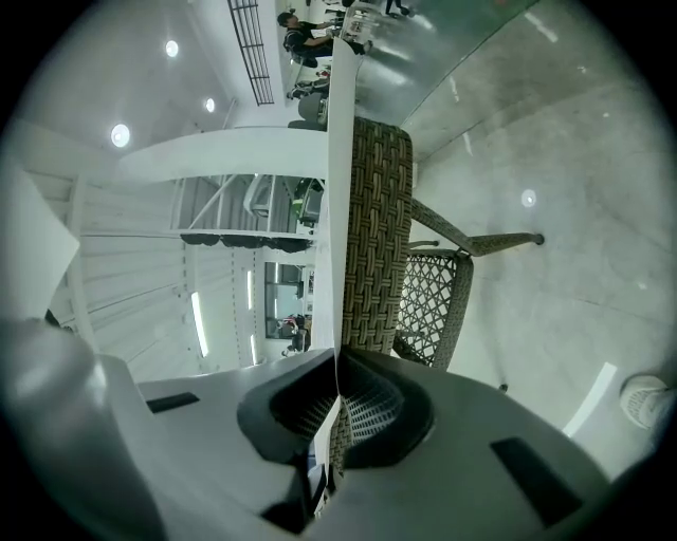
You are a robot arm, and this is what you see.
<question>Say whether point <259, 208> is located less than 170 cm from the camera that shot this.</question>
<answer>yes</answer>
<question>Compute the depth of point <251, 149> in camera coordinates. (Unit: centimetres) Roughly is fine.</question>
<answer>90 cm</answer>
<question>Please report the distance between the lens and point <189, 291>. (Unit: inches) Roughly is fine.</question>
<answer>99 in</answer>
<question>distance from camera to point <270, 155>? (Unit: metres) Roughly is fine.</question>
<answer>0.96 m</answer>
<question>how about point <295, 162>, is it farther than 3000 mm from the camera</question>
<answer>no</answer>
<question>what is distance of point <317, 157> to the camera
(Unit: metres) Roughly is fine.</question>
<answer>1.00 m</answer>
